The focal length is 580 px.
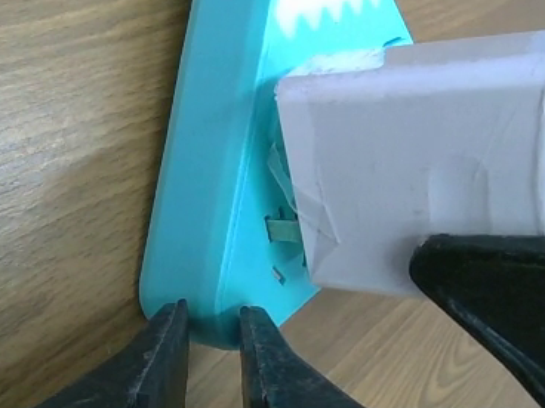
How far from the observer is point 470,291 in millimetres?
117

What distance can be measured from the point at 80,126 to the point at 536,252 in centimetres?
11.5

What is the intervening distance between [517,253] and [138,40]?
12.2 cm

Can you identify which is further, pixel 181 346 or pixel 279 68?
pixel 279 68

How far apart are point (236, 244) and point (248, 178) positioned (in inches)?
0.67

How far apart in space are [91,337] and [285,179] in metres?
0.067

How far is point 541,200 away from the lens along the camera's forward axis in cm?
10.9

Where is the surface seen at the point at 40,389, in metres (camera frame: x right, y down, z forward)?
(-0.058, 0.046, 0.138)

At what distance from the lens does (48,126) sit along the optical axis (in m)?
0.149

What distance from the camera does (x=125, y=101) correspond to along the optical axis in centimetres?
16.8

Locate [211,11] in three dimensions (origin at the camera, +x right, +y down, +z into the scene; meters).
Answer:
(-0.017, -0.052, 0.160)

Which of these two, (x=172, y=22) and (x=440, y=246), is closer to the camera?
(x=440, y=246)

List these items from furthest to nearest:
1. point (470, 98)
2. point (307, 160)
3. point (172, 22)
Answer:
1. point (172, 22)
2. point (307, 160)
3. point (470, 98)

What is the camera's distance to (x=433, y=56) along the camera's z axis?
119 mm

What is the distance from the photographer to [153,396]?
9.6 centimetres

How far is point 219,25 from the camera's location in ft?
0.515

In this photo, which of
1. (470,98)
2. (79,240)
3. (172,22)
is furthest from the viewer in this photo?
(172,22)

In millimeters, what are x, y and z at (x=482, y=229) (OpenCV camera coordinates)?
(41, 5, 117)

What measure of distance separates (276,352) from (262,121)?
66 millimetres

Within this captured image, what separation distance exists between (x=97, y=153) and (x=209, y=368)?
0.075 meters

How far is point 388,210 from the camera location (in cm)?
12.5

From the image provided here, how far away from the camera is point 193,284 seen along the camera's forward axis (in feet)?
0.479

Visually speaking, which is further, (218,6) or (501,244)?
(218,6)
